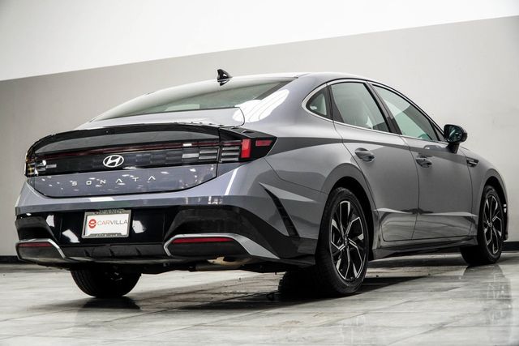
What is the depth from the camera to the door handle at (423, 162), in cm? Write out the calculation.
Opposite edges: (415, 160), (432, 162)
Physical span parallel to the image plane ≈ 11.8 cm
Apparent span = √((432 - 415)² + (162 - 160)²) = 17 px
Focal length ≈ 1010 px
Depth = focal length × physical span / apparent span = 1010 × 11.8 / 17 = 701.1 cm
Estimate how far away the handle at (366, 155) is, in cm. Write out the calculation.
Opposite edges: (355, 150), (374, 159)
Physical span parallel to the image plane ≈ 12.9 cm
Apparent span = √((374 - 355)² + (159 - 150)²) = 21 px
Depth = focal length × physical span / apparent span = 1010 × 12.9 / 21 = 620.4 cm
